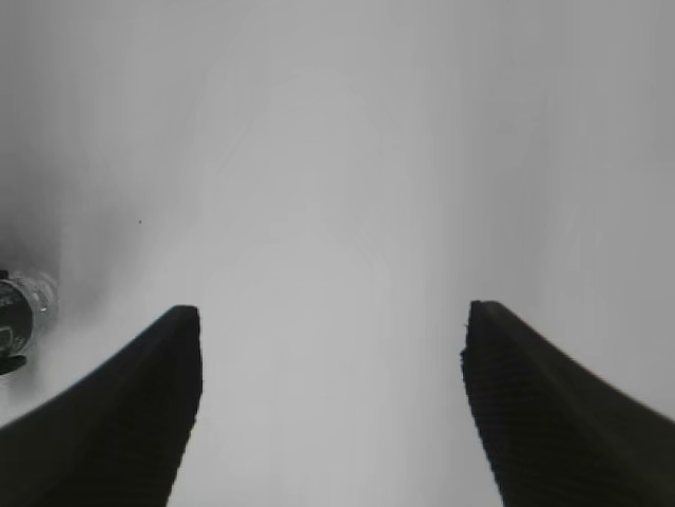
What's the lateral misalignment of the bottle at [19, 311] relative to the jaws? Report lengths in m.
0.214 m to the left.
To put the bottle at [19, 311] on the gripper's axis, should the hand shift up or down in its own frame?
Down.
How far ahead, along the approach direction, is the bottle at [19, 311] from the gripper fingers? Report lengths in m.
Approximately 0.211 m.
